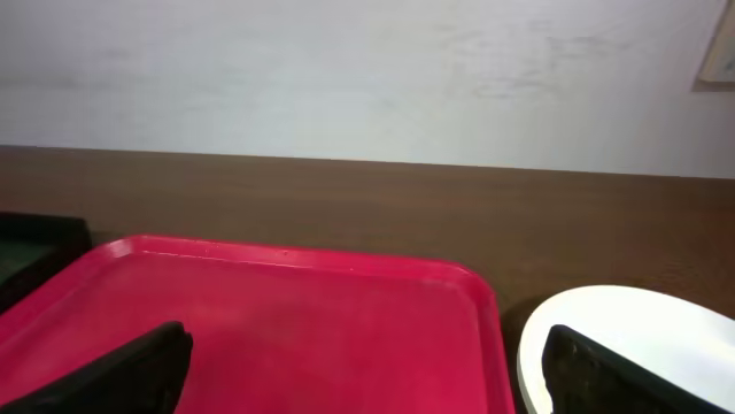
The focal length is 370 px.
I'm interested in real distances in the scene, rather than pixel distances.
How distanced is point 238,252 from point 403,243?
0.594 ft

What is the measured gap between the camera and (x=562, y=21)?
49.9 cm

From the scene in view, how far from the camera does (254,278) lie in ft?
1.210

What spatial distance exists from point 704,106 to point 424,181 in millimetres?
403

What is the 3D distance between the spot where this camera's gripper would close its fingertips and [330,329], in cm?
23.0

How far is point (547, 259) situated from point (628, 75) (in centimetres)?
32.0

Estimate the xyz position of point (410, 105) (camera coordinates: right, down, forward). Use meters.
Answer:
(0.073, -0.158, 0.588)

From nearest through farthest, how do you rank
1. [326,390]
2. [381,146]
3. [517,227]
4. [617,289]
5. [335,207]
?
[326,390] < [617,289] < [517,227] < [335,207] < [381,146]

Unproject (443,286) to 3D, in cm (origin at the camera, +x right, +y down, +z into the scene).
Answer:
(7.5, 7.7, 35.3)

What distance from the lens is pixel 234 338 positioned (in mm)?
305

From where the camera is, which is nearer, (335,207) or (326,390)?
(326,390)

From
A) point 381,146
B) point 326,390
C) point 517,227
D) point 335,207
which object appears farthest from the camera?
point 381,146

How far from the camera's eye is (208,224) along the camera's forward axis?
1.532 feet

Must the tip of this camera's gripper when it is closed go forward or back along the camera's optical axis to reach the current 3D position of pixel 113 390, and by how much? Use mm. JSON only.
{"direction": "back", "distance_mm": 27}

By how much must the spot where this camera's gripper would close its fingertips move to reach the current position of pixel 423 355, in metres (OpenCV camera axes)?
(0.046, 0.081, 0.191)

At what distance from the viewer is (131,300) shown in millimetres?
346

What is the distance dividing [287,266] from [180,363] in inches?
11.66

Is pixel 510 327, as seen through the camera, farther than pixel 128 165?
No

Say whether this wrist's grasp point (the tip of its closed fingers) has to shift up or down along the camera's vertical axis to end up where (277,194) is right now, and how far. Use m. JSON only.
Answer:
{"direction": "up", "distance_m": 0.050}

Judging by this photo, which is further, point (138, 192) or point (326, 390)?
point (138, 192)

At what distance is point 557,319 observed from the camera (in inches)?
11.17

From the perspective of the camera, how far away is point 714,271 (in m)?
0.372

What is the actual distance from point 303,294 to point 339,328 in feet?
0.177

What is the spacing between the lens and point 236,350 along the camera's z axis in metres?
0.295

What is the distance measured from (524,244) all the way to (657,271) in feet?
0.418

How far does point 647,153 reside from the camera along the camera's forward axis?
1.845 feet

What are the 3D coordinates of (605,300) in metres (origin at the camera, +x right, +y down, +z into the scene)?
(0.194, 0.076, 0.297)
